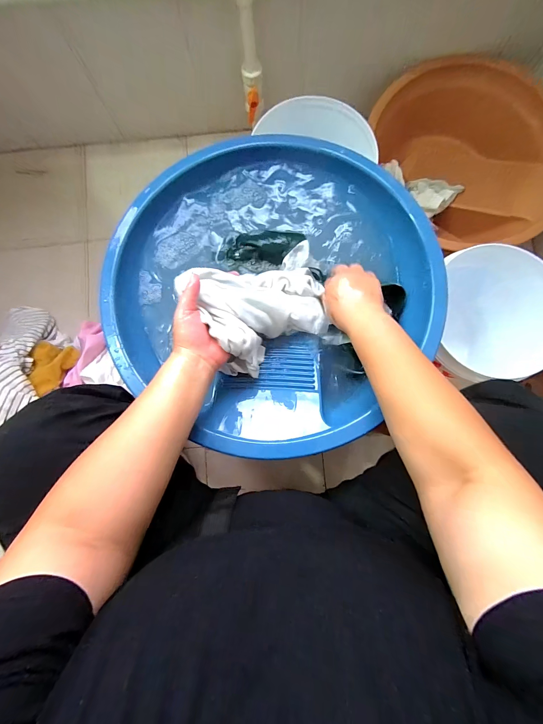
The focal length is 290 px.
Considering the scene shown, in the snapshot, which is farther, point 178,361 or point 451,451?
point 178,361

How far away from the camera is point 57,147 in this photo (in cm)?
81.6

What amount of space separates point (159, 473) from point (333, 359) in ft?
0.946

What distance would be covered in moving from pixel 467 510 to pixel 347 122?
0.671 m

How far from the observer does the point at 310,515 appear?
34.9 cm

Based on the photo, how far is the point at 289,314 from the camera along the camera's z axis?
16.72 inches

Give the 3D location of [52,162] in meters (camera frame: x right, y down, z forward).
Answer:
(-0.627, -0.572, 0.821)

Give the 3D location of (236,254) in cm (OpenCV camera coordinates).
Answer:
(-5.8, -17.5, 46.9)

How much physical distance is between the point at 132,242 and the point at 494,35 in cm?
115.2

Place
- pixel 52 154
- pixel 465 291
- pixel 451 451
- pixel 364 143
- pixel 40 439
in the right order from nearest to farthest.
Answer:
pixel 451 451
pixel 40 439
pixel 364 143
pixel 465 291
pixel 52 154

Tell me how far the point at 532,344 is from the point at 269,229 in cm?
58.3

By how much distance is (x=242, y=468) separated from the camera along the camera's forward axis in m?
0.748

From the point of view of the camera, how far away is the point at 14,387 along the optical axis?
609 mm

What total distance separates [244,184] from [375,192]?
0.215 meters

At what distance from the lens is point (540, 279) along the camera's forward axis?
1.815ft

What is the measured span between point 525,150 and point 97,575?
43.95 inches

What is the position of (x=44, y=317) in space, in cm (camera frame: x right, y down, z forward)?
(-59.8, -11.7, 75.5)

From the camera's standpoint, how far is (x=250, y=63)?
0.643 metres

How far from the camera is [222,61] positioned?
0.677 metres

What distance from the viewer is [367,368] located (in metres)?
0.350

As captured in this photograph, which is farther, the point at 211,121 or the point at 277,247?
the point at 211,121

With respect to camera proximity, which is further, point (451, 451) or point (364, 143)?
point (364, 143)

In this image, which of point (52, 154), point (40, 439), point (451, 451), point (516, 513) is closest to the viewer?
point (516, 513)
